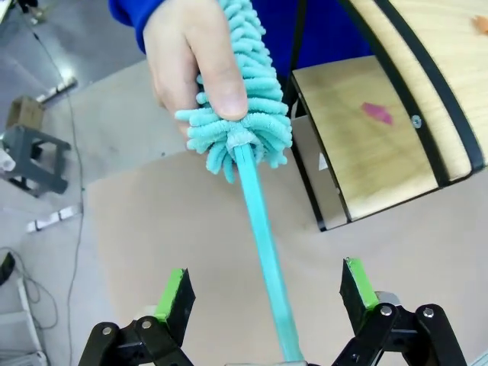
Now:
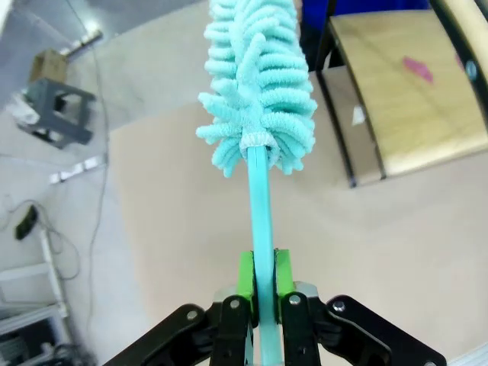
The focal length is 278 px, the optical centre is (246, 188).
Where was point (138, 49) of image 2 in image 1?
[112, 98]
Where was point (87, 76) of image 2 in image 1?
[62, 124]
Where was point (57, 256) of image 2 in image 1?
[35, 305]
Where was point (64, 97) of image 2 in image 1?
[40, 145]
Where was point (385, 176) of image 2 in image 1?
[350, 219]
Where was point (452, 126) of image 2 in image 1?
[413, 164]
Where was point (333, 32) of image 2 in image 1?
[296, 86]
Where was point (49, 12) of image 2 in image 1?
[27, 56]
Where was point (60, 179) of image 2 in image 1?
[36, 228]
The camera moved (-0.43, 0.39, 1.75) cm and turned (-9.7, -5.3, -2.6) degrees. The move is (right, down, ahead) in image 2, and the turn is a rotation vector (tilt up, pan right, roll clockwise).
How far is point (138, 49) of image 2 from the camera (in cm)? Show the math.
Match in image 1: (112, 98)
Lens distortion: too large to triangulate
Depth by eye ≈ 149.2 cm
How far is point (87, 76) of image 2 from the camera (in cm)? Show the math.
Match in image 1: (62, 124)
Lens distortion: too large to triangulate
Depth by eye ≈ 154.1 cm
